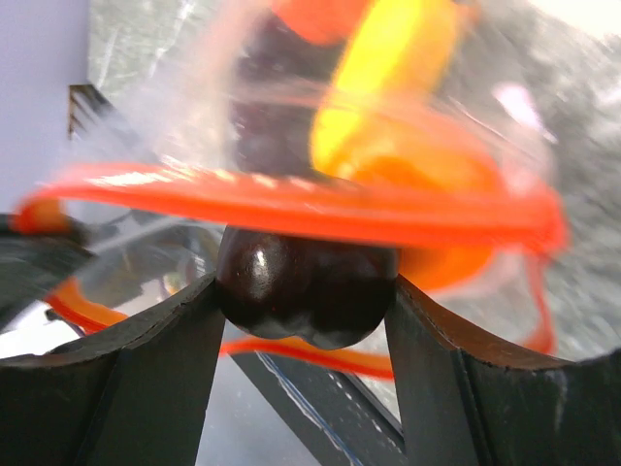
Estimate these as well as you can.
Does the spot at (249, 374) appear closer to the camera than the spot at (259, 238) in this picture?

No

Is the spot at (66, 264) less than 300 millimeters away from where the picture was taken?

Yes

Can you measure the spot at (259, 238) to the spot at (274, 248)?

5 millimeters

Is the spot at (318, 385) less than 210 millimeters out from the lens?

No

